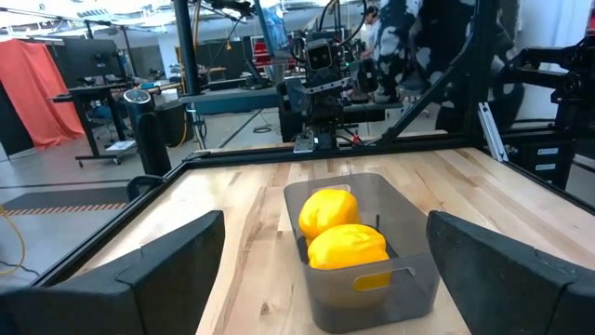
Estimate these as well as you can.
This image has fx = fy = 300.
If the end effector travels 0.46 m straight along where it's pointed, does it stop short of the yellow pepper at [329, 209]? -> No
Relative to my gripper, is the yellow pepper at [329, 209] on the left or the right? Tell me briefly. -> Right, that's it.
